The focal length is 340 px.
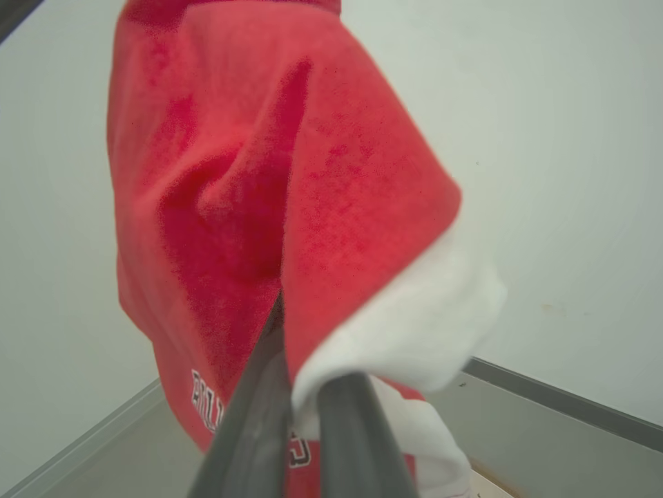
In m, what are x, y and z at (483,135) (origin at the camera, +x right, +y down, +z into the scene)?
(0.202, -0.150, 0.462)

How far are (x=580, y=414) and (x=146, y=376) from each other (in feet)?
2.738

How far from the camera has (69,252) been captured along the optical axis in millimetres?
576

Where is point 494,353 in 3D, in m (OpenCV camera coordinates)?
(0.294, 0.187, 0.598)

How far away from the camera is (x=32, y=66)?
0.514m

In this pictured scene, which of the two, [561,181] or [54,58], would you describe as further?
[54,58]

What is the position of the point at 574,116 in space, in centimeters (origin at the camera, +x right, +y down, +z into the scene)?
(27.0, -14.7, 38.3)

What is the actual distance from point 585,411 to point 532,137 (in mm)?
434

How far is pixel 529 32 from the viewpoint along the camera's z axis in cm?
38.1

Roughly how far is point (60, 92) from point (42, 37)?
80 millimetres

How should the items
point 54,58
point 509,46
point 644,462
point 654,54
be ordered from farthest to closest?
1. point 54,58
2. point 644,462
3. point 509,46
4. point 654,54

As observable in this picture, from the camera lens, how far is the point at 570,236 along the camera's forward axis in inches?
17.18

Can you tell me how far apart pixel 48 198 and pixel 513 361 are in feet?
2.776

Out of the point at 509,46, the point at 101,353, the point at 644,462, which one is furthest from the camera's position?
the point at 101,353

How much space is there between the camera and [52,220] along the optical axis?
21.79 inches

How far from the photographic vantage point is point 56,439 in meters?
0.592

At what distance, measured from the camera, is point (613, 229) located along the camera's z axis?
1.307 feet

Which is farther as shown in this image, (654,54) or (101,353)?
(101,353)

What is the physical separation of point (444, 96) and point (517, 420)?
1.773 feet

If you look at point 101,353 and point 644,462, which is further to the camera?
point 101,353

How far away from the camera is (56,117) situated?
0.548 m

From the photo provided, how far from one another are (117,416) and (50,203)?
454 mm

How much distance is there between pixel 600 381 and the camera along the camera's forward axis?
48.2cm
